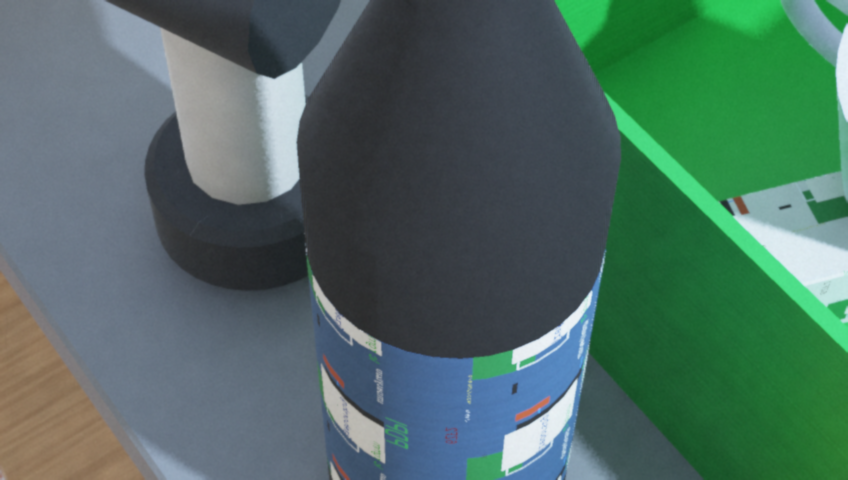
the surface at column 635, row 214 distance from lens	18.3 inches.
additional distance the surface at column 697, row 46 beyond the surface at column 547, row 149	11.6 inches.
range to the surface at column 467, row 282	13.5 inches.
